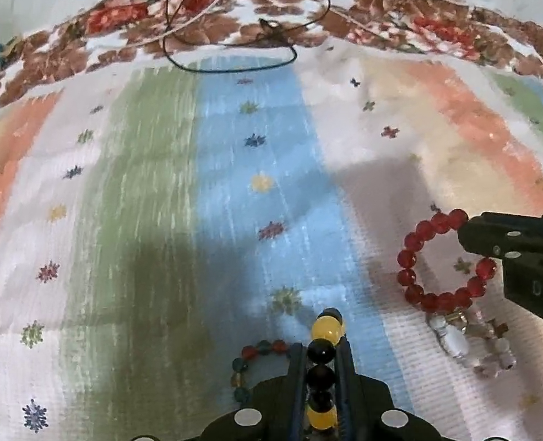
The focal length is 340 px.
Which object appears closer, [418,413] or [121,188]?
[418,413]

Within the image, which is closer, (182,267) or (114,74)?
(182,267)

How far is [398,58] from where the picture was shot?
1.664 feet

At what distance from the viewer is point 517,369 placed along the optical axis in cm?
17.3

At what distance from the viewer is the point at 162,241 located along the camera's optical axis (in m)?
0.250

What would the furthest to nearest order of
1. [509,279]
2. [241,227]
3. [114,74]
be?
[114,74] → [241,227] → [509,279]

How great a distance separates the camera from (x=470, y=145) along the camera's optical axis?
34.8cm

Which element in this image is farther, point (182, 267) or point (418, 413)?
point (182, 267)

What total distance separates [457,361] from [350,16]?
63.8 centimetres

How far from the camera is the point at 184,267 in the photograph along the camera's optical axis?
0.236m

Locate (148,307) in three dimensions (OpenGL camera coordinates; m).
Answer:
(-0.085, -0.056, -0.215)

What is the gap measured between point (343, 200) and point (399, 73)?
0.309m

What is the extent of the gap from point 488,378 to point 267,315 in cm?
15.6

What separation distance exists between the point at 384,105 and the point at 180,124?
0.235 metres

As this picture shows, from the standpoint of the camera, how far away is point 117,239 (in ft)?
0.825

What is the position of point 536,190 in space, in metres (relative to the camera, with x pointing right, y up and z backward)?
(0.299, 0.048, -0.302)

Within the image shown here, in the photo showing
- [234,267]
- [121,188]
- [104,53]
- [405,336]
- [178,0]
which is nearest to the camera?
[405,336]

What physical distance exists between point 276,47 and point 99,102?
0.922ft

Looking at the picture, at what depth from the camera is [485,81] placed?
48.9 cm

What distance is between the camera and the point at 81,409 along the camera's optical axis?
6.50 inches

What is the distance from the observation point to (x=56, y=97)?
419mm

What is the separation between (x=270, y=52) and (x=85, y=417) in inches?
20.13

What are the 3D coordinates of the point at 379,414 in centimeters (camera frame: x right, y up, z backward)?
(2.6, -4.7, -7.0)
